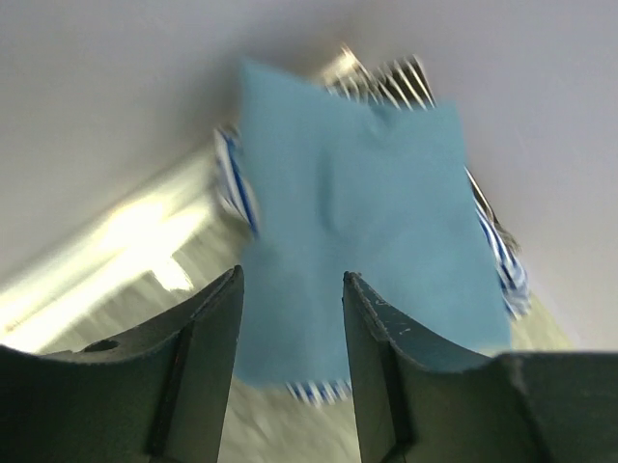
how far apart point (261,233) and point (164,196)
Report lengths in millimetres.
118 millimetres
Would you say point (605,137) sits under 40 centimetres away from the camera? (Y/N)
Y
